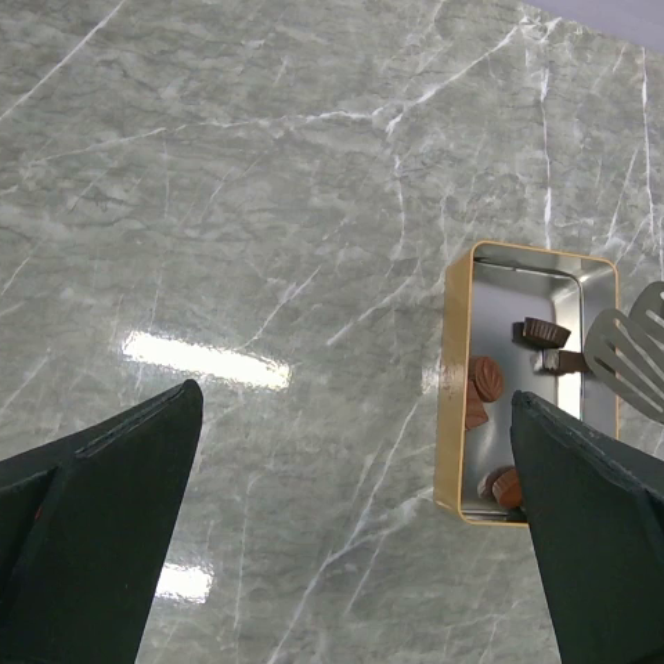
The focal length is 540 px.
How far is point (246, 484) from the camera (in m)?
0.366
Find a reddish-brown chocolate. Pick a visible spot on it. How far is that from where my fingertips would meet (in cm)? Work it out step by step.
Where the fingertips would meet: pixel (354, 400), depth ≈ 14.9 cm
Reddish-brown chocolate: pixel (486, 374), depth ≈ 39.6 cm
Forward = object depth - fingertip depth = 39.6 - 14.9 = 24.7 cm
Right of the fingertips ≈ 8.7 cm
Down from the fingertips ≈ 1.0 cm
Total distance = sqrt(forward^2 + right^2 + down^2) = sqrt(24.7^2 + 8.7^2 + 1.0^2) = 26.2 cm
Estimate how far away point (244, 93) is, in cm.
40.8
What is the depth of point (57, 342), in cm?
35.5
